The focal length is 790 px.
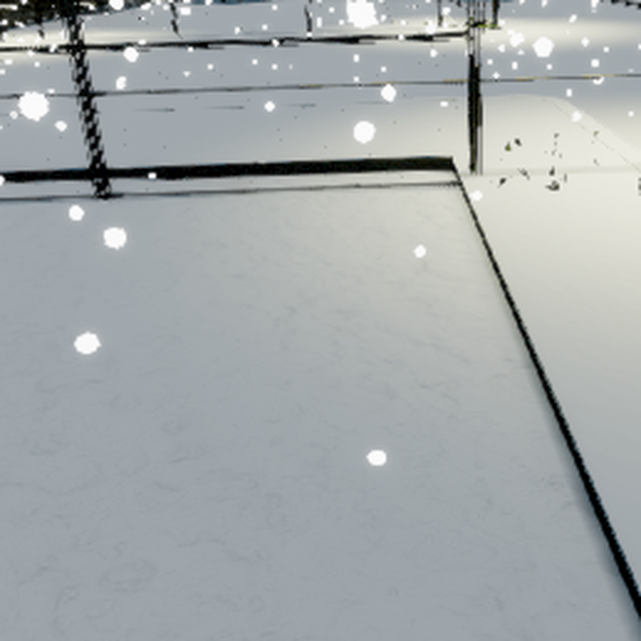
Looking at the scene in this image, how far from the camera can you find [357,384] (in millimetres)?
6064

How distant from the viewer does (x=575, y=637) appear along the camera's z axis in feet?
12.1

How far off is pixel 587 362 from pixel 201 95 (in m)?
16.6

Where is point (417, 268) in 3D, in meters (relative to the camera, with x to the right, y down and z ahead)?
(1.03, -0.55, 8.20)

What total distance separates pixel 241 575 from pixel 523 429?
2161mm

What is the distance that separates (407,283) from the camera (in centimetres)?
784

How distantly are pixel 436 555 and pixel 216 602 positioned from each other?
1.17 m

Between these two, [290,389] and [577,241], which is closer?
[290,389]

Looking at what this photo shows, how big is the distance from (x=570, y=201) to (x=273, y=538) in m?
6.57

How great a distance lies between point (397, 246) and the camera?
29.1 feet

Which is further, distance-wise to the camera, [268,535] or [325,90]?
[325,90]

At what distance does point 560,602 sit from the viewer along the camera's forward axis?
12.8 ft

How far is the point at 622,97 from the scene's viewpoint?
1738 centimetres

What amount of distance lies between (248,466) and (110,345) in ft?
7.74

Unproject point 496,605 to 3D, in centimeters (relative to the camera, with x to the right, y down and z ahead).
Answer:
(89, 142, 393)

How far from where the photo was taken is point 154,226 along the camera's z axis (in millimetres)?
10067

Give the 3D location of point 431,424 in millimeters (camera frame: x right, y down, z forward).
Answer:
(790, 717, 5451)

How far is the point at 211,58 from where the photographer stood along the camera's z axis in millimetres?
28026

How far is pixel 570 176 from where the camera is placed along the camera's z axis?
34.6 ft

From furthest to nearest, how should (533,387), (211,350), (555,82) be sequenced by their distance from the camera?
(555,82) > (211,350) > (533,387)

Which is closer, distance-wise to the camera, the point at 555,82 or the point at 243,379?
the point at 243,379

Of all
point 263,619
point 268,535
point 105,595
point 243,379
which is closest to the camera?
point 263,619

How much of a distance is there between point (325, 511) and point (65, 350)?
129 inches
